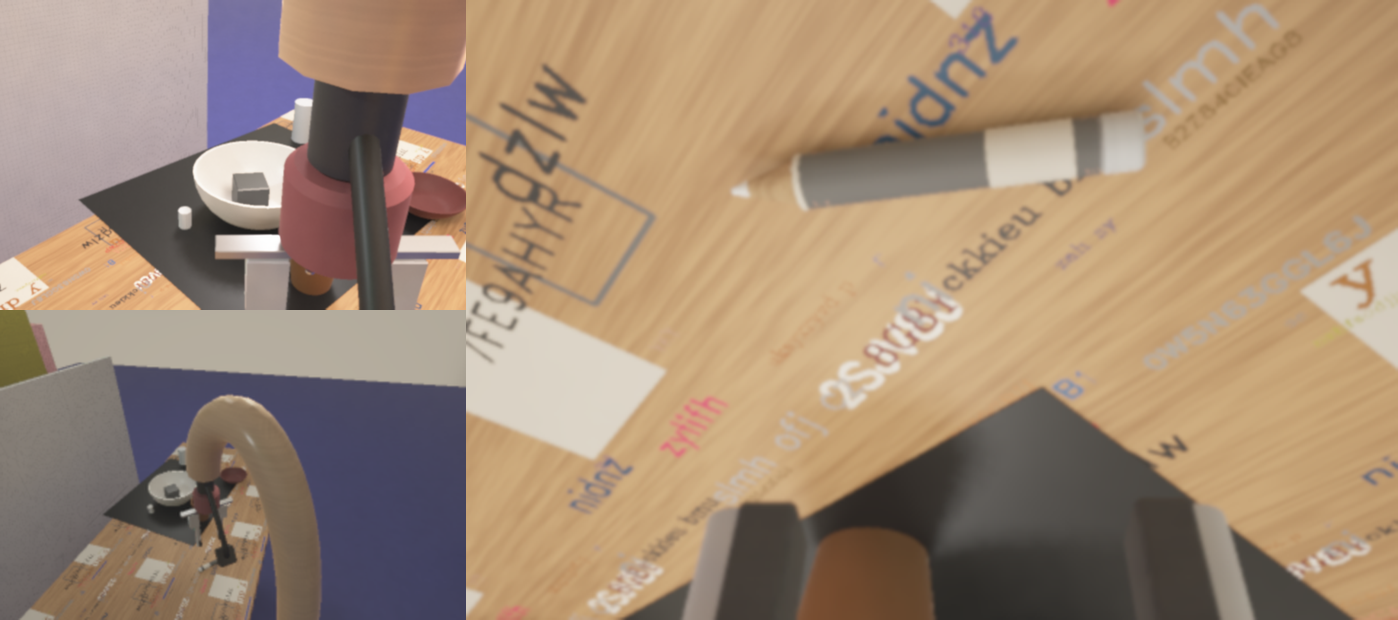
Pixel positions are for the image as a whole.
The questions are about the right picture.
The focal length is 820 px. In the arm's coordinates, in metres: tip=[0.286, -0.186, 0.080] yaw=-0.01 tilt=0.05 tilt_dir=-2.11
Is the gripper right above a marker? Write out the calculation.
Marker: pixel (957, 161)
Where the gripper would land: (972, 108)
Gap right in the image ≈ -0.004 m
Gap up in the image ≈ -0.007 m
Image right, in the arm's axes = (cos(yaw), sin(yaw)) = (cos(-0.01), sin(-0.01)) = (1.000, -0.010)
Image up, in the arm's axes = (-sin(yaw), cos(yaw)) = (0.010, 1.000)
Move = gap right × image right + gap up × image up = -0.004 × (1.000, -0.010) + (-0.007) × (0.010, 1.000) = (-0.004, -0.007) m
New position = tip + move = (0.286, -0.186) + (-0.004, -0.007) = (0.282, -0.193) m
Distance to move = √((-0.004)² + (-0.007)²) = 0.008 m
Lined up (within 0.02 m)? 0.008 < 0.02, so yes
